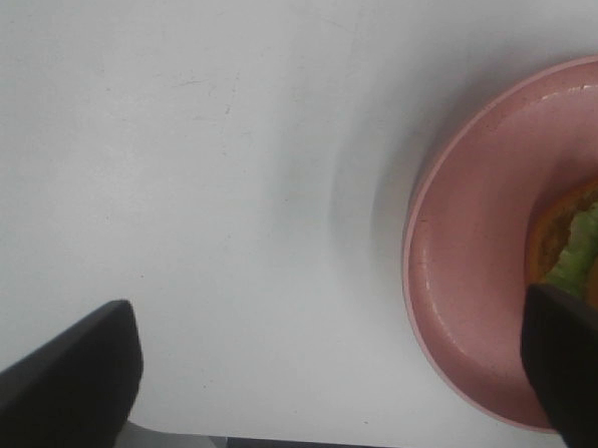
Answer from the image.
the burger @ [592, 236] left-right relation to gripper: right
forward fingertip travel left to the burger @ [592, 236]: 10.9 cm
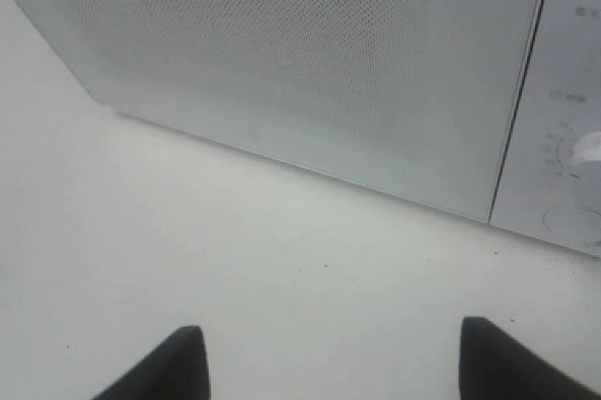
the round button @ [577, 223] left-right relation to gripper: right
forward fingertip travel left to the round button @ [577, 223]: 15.6 cm
